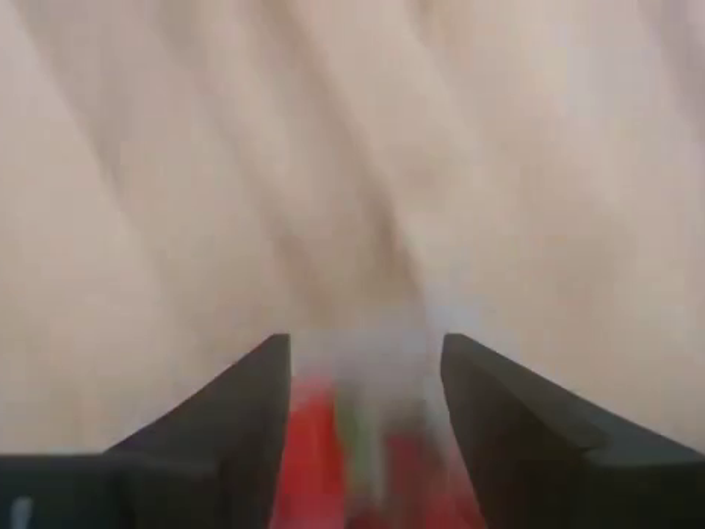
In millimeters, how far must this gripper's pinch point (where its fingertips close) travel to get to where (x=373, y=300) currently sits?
79

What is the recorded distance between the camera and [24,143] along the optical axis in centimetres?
17.6

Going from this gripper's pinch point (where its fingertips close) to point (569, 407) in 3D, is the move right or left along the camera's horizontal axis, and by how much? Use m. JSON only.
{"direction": "right", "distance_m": 0.027}

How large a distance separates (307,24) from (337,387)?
0.464 feet

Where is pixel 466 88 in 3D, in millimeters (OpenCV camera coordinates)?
(44, -68, 187)

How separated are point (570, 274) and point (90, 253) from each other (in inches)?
7.46

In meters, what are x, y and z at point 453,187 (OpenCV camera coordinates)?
(0.039, -0.030, 0.189)

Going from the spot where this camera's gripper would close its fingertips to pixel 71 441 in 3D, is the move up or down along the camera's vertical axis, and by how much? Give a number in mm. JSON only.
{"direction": "down", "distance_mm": 51}

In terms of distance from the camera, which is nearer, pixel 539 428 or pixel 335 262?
pixel 539 428

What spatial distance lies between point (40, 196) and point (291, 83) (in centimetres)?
10.7

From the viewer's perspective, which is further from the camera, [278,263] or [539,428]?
[278,263]

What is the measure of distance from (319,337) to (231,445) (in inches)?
5.05

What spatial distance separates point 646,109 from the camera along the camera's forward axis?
19.3cm

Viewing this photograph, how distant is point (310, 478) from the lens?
0.165 meters

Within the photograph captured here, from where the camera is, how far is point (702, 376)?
0.200 meters

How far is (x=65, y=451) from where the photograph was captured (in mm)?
182

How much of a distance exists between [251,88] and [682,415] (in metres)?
0.217

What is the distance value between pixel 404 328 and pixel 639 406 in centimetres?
10.2

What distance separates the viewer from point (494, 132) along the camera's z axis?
0.620 ft

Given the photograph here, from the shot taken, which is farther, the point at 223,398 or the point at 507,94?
the point at 507,94

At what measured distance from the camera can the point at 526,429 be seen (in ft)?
0.236

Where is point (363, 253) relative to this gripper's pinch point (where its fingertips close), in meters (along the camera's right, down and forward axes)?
(-0.001, -0.023, 0.078)

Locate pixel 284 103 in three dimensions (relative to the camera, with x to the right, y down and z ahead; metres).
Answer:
(-0.027, -0.062, 0.182)

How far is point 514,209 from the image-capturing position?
0.627 ft

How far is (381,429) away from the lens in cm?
19.1
